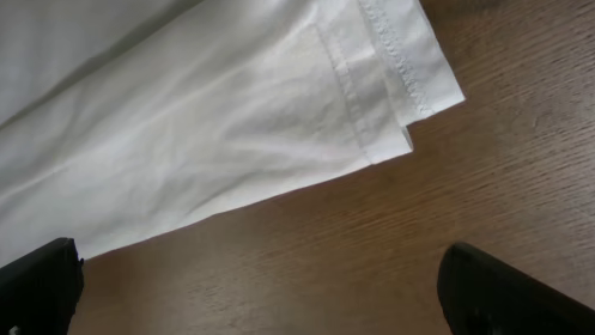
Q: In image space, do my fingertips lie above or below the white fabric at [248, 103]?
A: below
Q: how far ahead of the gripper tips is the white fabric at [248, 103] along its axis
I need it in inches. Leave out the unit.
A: 4.6
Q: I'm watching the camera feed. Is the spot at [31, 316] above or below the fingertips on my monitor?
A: below
